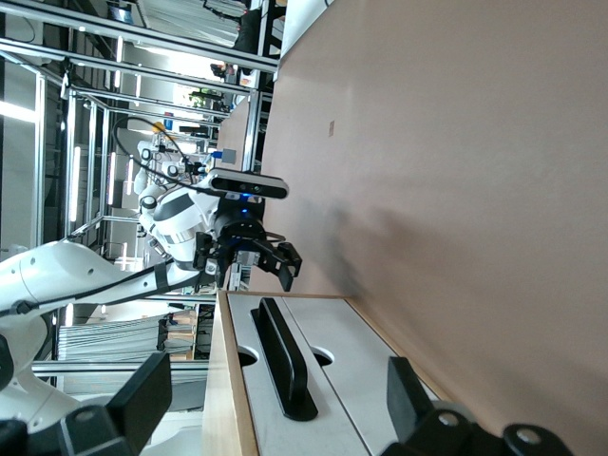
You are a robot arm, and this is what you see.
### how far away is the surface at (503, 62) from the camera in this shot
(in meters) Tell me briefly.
0.328 m.

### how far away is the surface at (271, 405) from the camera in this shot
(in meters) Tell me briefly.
0.291 m.

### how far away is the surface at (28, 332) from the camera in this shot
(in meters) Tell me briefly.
0.686 m.

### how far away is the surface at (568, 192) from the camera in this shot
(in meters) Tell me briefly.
0.261 m.

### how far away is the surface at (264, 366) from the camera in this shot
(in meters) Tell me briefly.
0.348 m.

